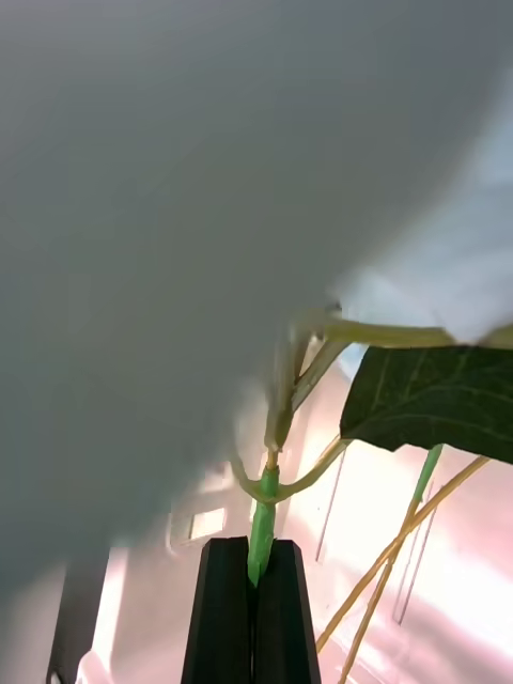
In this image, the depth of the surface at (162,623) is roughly 206 mm.
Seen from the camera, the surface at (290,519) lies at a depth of 249 mm.
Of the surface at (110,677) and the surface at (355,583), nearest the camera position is the surface at (110,677).
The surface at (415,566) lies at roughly 199 mm from the camera.
